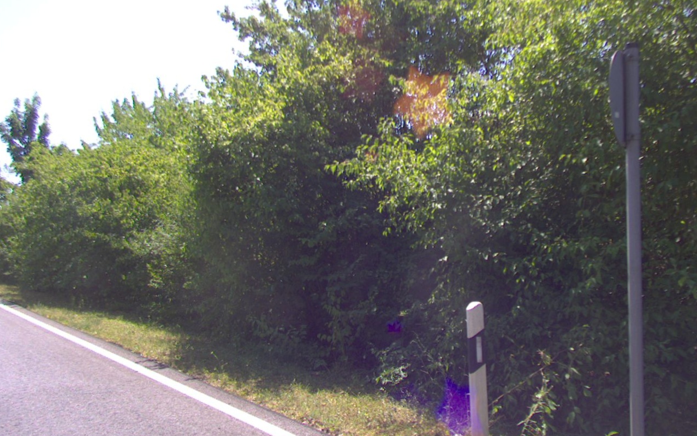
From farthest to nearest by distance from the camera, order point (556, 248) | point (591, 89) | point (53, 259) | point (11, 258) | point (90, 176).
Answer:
point (11, 258), point (53, 259), point (90, 176), point (556, 248), point (591, 89)

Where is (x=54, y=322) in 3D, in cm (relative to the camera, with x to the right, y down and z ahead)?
(-535, 186, 1020)

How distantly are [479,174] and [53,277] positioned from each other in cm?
1310

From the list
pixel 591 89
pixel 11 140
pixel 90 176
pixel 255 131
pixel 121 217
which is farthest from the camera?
pixel 11 140

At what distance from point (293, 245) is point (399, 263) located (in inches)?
72.9

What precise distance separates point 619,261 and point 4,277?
78.0ft

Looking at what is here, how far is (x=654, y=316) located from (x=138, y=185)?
1305 centimetres

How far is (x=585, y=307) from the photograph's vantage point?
4425 millimetres

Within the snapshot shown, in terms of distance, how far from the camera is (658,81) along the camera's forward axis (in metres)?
3.89

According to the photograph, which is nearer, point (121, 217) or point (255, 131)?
point (255, 131)

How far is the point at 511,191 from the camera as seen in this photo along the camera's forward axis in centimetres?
523

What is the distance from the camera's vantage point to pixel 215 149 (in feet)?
26.6

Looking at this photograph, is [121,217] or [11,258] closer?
[121,217]

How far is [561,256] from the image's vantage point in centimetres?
490

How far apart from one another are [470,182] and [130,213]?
9.48 m

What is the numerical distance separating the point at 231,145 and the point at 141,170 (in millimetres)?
7141

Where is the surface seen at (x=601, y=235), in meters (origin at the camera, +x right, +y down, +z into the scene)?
(1.98, 0.13, 4.15)

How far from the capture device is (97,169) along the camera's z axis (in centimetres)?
1472

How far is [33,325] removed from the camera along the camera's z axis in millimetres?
9857

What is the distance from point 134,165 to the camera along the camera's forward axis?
14.2 meters

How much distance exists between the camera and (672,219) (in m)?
4.31

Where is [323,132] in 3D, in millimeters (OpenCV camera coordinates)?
(-342, -1166, 7725)
